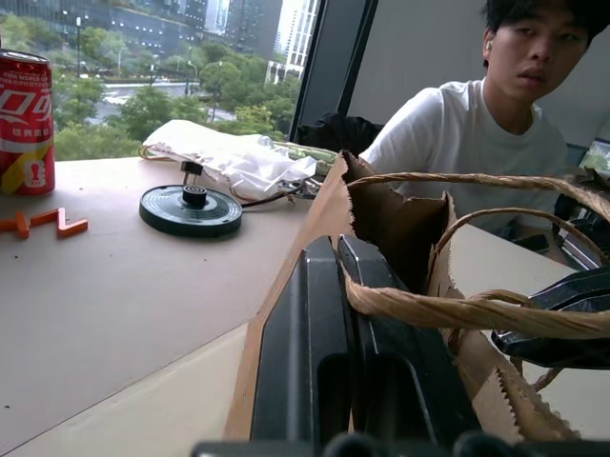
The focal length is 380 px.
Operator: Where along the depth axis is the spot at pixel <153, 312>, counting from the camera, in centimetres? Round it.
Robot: 29 cm.
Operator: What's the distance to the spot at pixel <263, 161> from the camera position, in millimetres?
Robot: 579 mm.
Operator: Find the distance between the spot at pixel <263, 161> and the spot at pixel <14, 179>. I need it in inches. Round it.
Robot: 12 in.
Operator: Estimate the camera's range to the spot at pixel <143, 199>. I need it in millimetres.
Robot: 435 mm.
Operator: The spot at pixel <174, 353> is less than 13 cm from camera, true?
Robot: No.
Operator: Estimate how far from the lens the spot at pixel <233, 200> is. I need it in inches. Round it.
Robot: 19 in.
